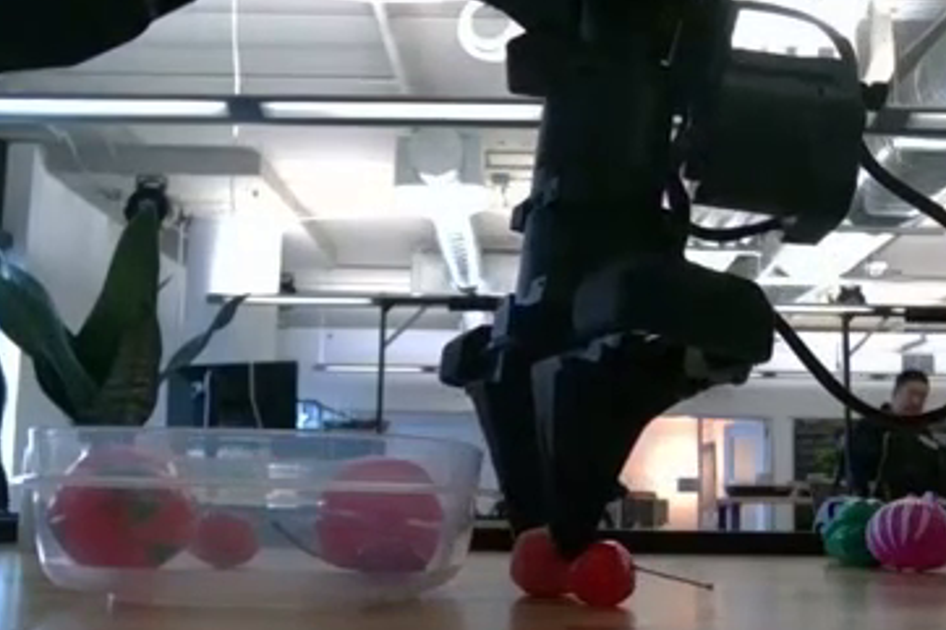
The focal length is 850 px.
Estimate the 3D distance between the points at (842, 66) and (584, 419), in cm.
19.3
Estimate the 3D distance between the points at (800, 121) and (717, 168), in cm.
3.7
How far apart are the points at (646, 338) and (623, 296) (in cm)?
3.9
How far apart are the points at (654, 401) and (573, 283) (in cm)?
5.6
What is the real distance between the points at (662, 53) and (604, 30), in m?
0.043
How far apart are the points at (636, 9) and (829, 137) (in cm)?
9.5
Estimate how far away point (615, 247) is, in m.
0.338
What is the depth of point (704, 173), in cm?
36.7
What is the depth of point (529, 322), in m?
0.371
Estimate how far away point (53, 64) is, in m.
0.405
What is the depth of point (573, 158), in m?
0.346
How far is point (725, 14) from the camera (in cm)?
33.8
